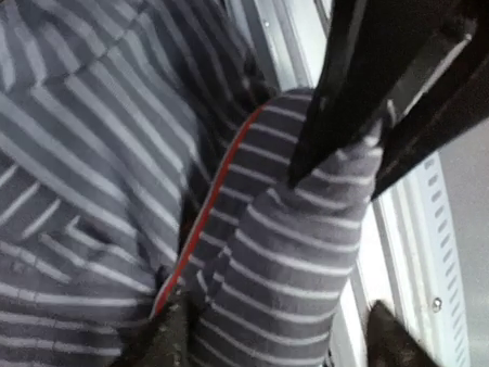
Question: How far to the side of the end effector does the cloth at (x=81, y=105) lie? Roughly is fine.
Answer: 6 centimeters to the left to line up with the cloth at (x=81, y=105).

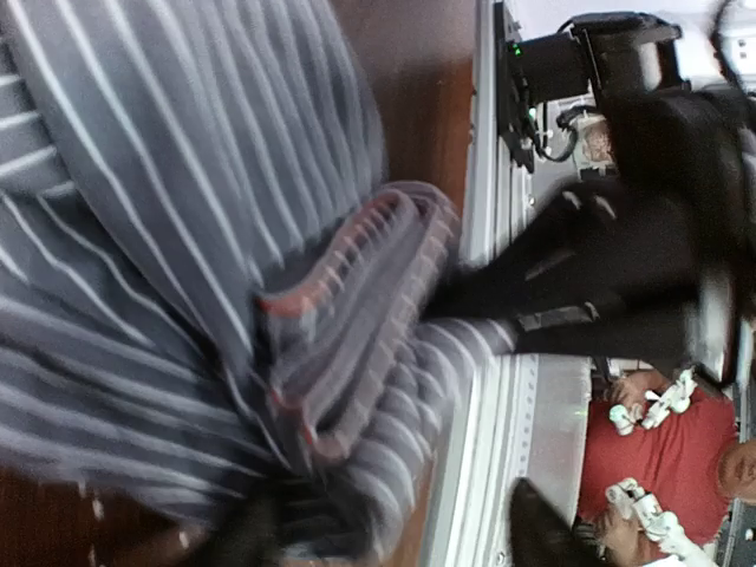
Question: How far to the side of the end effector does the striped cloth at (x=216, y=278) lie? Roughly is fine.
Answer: 4 centimeters to the left to line up with the striped cloth at (x=216, y=278).

